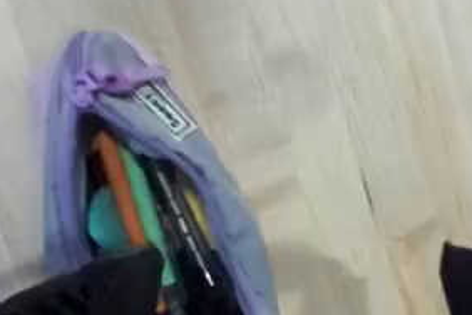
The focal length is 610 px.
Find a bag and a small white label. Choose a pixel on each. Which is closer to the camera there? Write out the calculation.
Bag: at (102, 82), depth ≈ 28.7 cm
Small white label: at (151, 96), depth ≈ 33.1 cm
Comparison: 28.7 < 33.1
Closer to the camera: bag
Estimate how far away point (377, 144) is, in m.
0.423
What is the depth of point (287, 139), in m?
0.406
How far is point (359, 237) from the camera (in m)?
0.420
